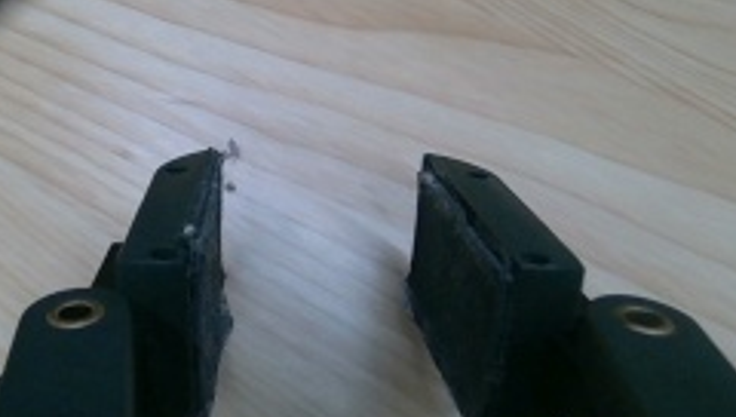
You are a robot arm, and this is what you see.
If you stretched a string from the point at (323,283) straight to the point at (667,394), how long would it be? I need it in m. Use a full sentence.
Going straight from the point at (323,283) to the point at (667,394) covers 0.057 m.

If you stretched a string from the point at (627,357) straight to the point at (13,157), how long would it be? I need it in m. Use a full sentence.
Going straight from the point at (627,357) to the point at (13,157) covers 0.101 m.

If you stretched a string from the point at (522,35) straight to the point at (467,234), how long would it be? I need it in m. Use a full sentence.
Going straight from the point at (522,35) to the point at (467,234) covers 0.075 m.

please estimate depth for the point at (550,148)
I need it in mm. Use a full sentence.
The camera sees the point at (550,148) at a depth of 130 mm.

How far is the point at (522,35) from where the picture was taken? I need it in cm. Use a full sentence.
Along the camera's viewing axis, the point at (522,35) is 14.3 cm out.

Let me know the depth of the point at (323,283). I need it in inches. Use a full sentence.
The estimated depth of the point at (323,283) from the camera is 4.3 in.

